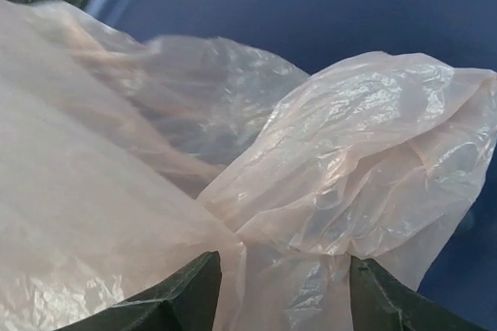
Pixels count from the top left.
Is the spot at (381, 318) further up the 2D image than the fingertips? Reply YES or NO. NO
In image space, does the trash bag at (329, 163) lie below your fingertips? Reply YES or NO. NO
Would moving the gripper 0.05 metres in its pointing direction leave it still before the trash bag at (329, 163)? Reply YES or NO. NO
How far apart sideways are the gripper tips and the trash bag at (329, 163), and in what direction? Right 0.018 metres
